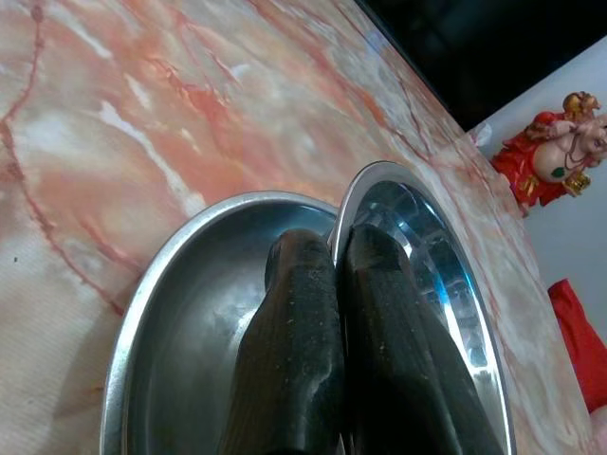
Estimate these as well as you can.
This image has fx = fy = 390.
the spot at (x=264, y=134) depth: 10.4 inches
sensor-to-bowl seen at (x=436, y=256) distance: 7.5 inches
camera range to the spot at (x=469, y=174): 24.5 inches
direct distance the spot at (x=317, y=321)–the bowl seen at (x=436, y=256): 5.6 inches
